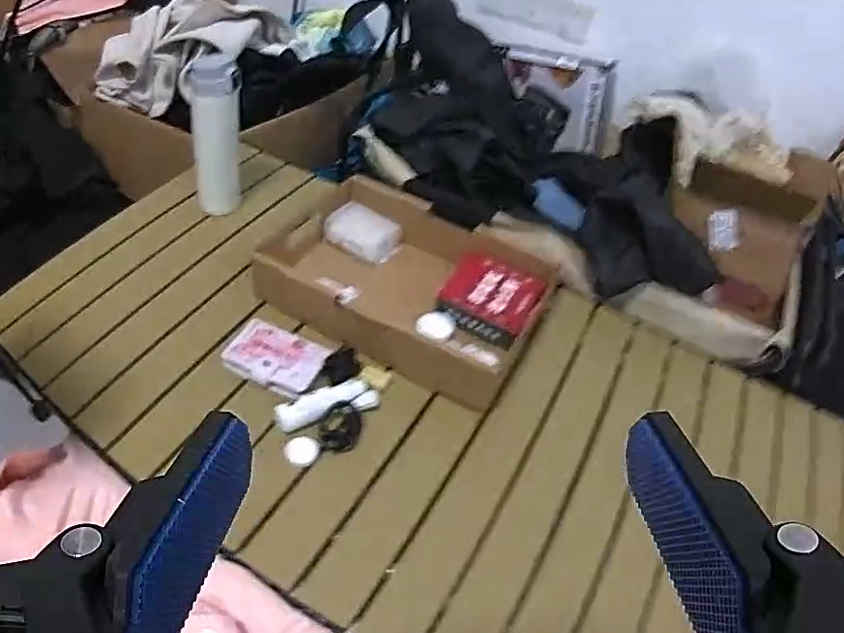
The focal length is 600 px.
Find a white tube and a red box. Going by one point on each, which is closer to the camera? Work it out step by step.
White tube: pixel (320, 403), depth ~ 56.9 cm
Red box: pixel (494, 298), depth ~ 71.0 cm
Comparison: 56.9 < 71.0
Answer: white tube
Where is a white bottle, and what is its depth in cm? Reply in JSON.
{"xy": [216, 135], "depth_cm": 72.5}
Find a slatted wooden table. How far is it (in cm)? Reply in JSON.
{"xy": [547, 521], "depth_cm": 53.5}
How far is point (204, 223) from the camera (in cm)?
78.9
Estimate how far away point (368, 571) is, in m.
0.47
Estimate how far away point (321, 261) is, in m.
0.76
